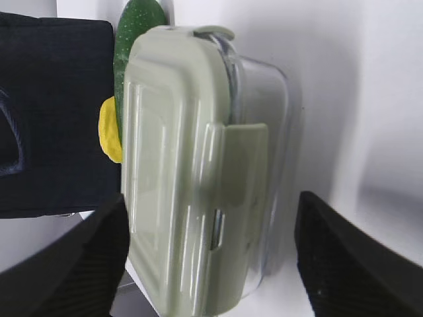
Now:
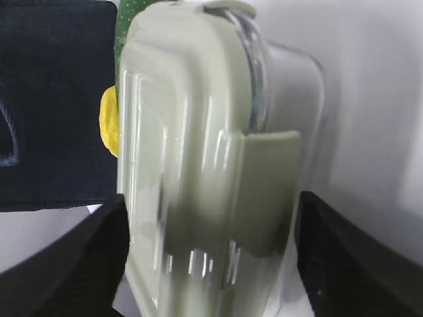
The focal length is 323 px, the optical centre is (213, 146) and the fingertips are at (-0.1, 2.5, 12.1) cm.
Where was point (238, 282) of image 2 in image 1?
[224, 242]
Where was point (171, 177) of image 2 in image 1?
[169, 167]
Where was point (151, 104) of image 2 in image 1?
[152, 108]
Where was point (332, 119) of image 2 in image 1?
[297, 118]
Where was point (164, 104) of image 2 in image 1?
[163, 107]
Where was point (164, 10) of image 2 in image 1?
[162, 34]
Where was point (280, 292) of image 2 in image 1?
[261, 266]
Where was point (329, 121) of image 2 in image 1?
[294, 120]
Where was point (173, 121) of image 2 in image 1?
[171, 121]
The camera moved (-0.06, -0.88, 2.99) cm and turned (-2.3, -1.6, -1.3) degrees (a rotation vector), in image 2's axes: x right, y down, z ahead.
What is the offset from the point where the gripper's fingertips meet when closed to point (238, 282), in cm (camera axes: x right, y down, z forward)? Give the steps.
Same point in image 1: (224, 242)
Lens distortion: small
Corrected for the turn = (224, 242) rotated by (2.3, 1.6, 1.3) degrees = (231, 228)
Parallax in y = 228 - 282 = -54 px
Pixels from centre = 228 - 146 = 82 px
Depth = (focal length * move down - pixels from centre * move ahead) / parallax = (323 * (-0.88) - 82 * 2.99) / (-54) = (-284.24 - 245.18) / (-54) = -529.42 / (-54) = 9.8 cm
Right of the camera = (x - centre x) * depth / focal length = (238 - 213) * 9.8 / 323 = 0.8 cm
Down from the camera = (y - centre y) * depth / focal length = (282 - 146) * 9.8 / 323 = 4.1 cm
Offset = (right, down, depth) - fingertips = (0.8, 4.1, 9.8) - (-0.1, 2.5, 12.1) = (0.9, 1.6, -2.3) cm
Between the fingers? maybe
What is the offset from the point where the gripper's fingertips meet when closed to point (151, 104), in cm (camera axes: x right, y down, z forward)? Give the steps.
Same point in image 1: (152, 108)
Lens distortion: small
Corrected for the turn = (152, 108) rotated by (2.3, 1.6, 1.3) degrees = (162, 94)
Parallax in x = 162 - 151 = 11 px
Pixels from centre = 162 - 213 = -51 px
Depth = (focal length * move right - pixels from centre * move ahead) / parallax = (323 * (-0.06) - (-51) * 2.99) / 11 = (-19.38 - (-152.49)) / 11 = 133.11 / 11 = 12.1 cm
Right of the camera = (x - centre x) * depth / focal length = (151 - 213) * 12.1 / 323 = -2.3 cm
Down from the camera = (y - centre y) * depth / focal length = (104 - 146) * 12.1 / 323 = -1.6 cm
Offset = (right, down, depth) - fingertips = (-2.3, -1.6, 12.1) - (-0.1, 2.5, 12.1) = (-2.2, -4.1, 0.0) cm
Between the fingers? no
